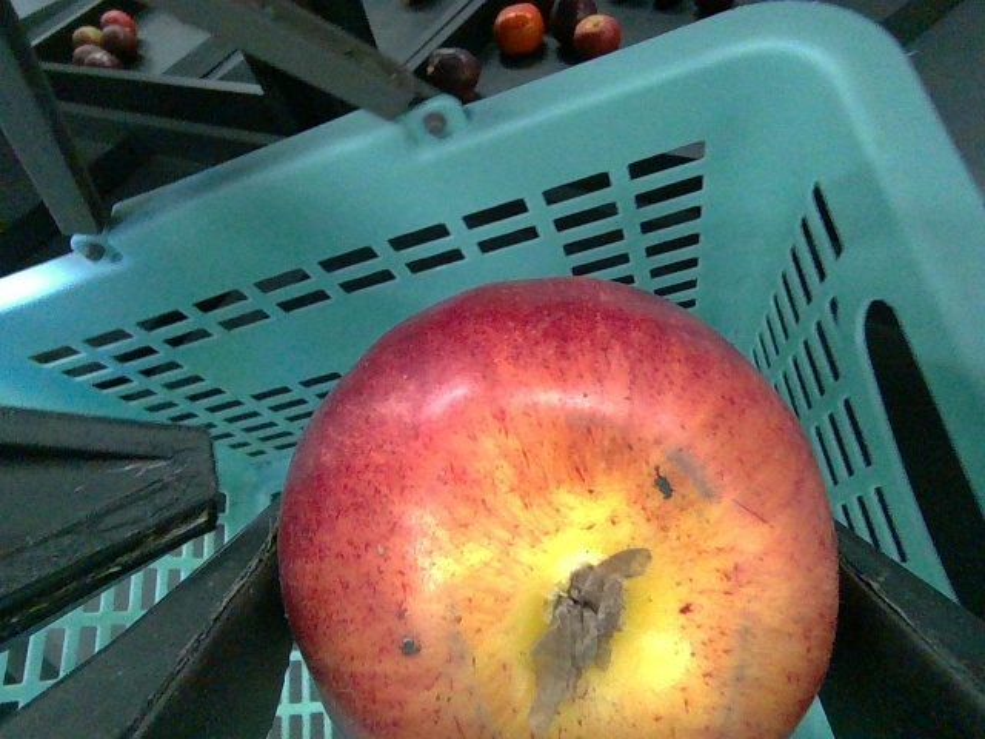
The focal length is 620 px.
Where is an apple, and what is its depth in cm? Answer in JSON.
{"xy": [559, 530], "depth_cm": 6.2}
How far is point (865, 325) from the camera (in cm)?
18.0
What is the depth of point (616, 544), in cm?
6.2
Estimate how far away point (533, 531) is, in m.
0.06
